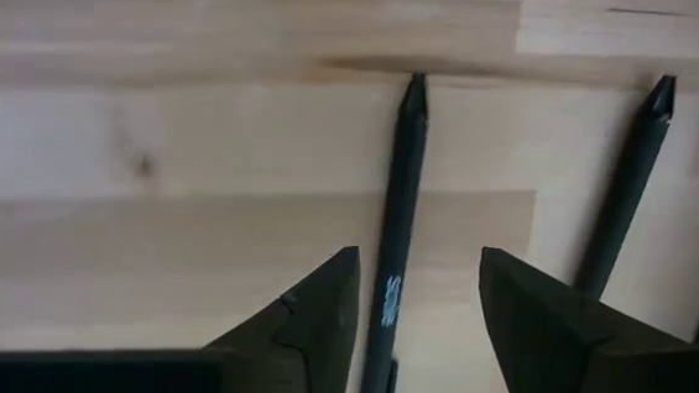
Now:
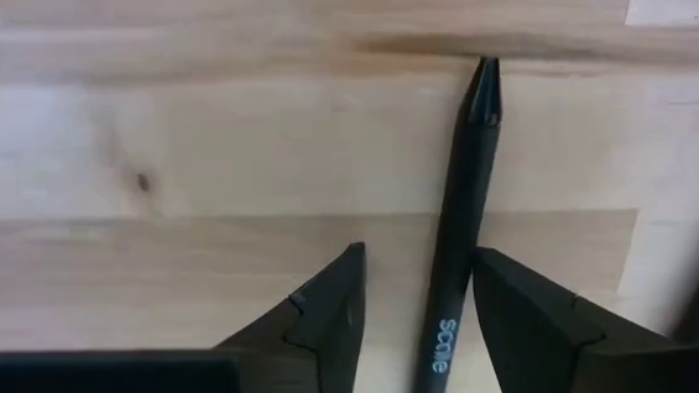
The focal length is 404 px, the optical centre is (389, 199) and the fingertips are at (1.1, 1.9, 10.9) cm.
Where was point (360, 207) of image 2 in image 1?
[320, 187]
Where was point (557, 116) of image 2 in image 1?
[471, 119]
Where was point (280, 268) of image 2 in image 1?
[255, 239]
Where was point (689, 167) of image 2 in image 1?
[569, 158]
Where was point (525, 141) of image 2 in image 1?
[448, 136]
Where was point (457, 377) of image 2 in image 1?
[403, 332]
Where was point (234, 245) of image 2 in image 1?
[218, 219]
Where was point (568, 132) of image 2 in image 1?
[480, 130]
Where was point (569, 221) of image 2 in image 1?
[485, 199]
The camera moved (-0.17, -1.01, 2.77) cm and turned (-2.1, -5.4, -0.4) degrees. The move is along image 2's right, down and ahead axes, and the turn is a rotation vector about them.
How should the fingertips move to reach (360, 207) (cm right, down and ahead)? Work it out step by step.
Same point in image 1: (320, 187)
Lens distortion: small
With the camera's turn undone = (320, 187) rotated by (2.1, 5.4, 0.4) degrees = (359, 172)
Shift in y = 172 - 207 = -35 px
Pixels from centre = 172 - 199 = -27 px
Depth = (focal length * move down - pixels from centre * move ahead) / shift = (404 * (-1.01) - (-27) * 2.77) / (-35) = (-408.04 - (-74.79)) / (-35) = -333.25 / (-35) = 9.5 cm
Right of the camera = (x - centre x) * depth / focal length = (360 - 389) * 9.5 / 404 = -0.7 cm
Down from the camera = (y - centre y) * depth / focal length = (207 - 199) * 9.5 / 404 = 0.2 cm
Offset = (right, down, depth) - fingertips = (-0.7, 0.2, 9.5) - (1.1, 1.9, 10.9) = (-1.8, -1.7, -1.4) cm
Between the fingers? no
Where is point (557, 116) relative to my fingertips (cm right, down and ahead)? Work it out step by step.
Same point in image 1: (471, 119)
Lens distortion: small
With the camera's turn undone = (471, 119) rotated by (2.1, 5.4, 0.4) degrees = (513, 102)
Shift in x = 513 - 557 = -44 px
Pixels from centre = 513 - 389 = 124 px
Depth = (focal length * move right - pixels from centre * move ahead) / shift = (404 * (-0.17) - 124 * 2.77) / (-44) = (-68.68 - 343.48) / (-44) = -412.16 / (-44) = 9.4 cm
Right of the camera = (x - centre x) * depth / focal length = (557 - 389) * 9.4 / 404 = 3.9 cm
Down from the camera = (y - centre y) * depth / focal length = (116 - 199) * 9.4 / 404 = -1.9 cm
Offset = (right, down, depth) - fingertips = (3.9, -1.9, 9.4) - (1.1, 1.9, 10.9) = (2.8, -3.8, -1.5) cm
Between the fingers? no
